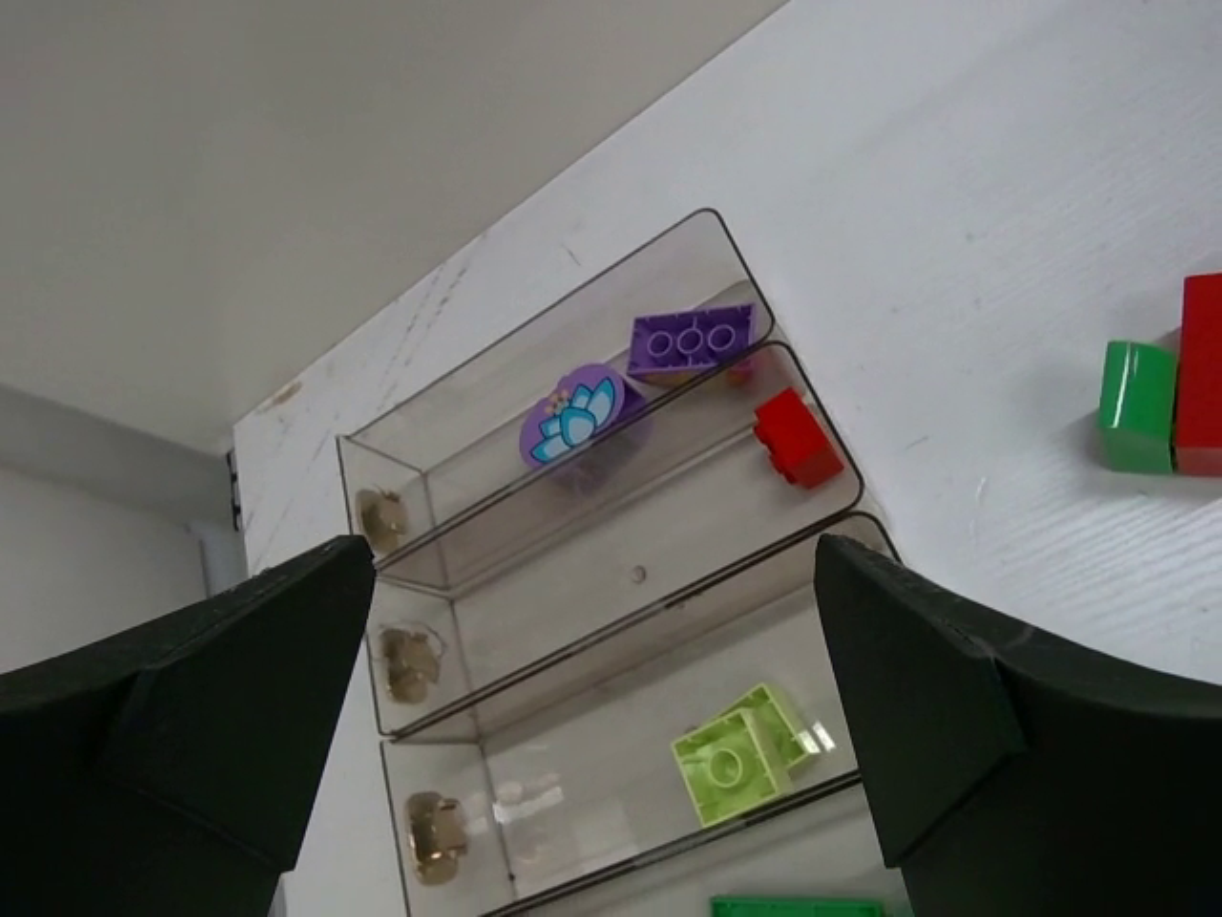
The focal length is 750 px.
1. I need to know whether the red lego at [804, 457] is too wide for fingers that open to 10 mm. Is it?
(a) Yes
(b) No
a
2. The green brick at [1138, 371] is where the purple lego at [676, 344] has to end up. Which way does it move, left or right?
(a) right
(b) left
a
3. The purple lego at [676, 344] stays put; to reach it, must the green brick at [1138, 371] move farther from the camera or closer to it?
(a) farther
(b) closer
a
